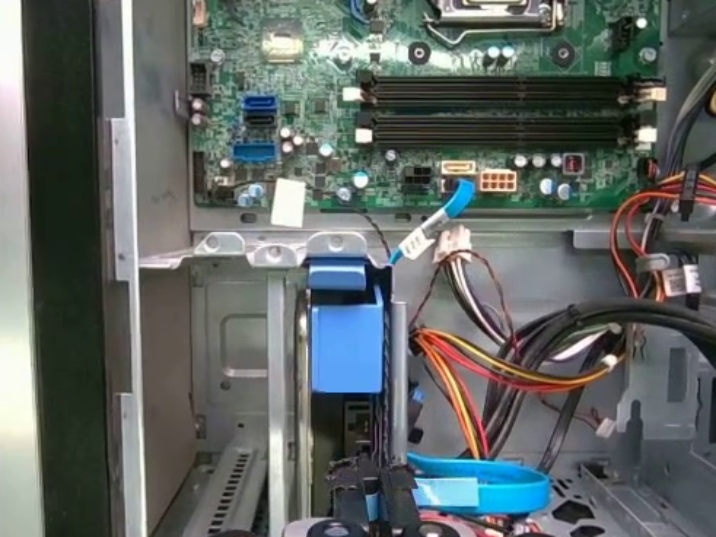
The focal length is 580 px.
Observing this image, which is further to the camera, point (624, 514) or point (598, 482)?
point (598, 482)

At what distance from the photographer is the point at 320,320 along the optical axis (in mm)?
171

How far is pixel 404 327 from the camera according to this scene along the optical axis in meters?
0.184

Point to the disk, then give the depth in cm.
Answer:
(346, 352), 17.2 cm

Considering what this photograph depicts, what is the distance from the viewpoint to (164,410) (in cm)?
26.0

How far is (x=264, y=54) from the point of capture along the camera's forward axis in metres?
0.300

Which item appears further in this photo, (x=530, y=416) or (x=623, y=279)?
(x=530, y=416)

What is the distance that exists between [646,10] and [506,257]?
146 mm

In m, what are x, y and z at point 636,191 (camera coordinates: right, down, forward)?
(0.147, -0.041, 0.313)

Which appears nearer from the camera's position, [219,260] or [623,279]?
[219,260]

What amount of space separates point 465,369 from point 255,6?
0.228 meters

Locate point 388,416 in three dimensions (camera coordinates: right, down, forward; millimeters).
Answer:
(10, 47, 185)

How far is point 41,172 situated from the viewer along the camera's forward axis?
149 millimetres

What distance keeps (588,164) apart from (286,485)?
230mm

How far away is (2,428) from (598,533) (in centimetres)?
32.9

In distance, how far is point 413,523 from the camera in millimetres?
124

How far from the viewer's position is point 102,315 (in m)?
0.152

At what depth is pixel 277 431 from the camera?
17.6 centimetres
